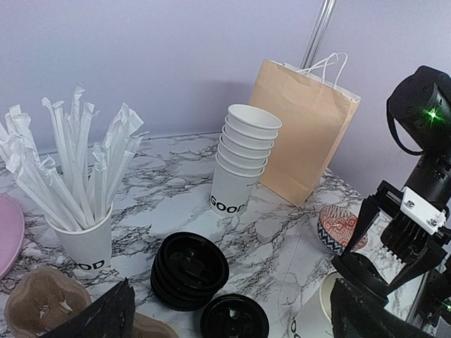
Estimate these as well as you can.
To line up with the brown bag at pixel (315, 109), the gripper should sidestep right.
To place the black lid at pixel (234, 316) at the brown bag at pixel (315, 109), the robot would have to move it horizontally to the right in the image.
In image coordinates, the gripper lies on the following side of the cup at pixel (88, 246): right.
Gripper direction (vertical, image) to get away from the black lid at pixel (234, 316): up.
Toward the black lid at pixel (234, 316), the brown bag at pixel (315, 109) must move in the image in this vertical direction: down.
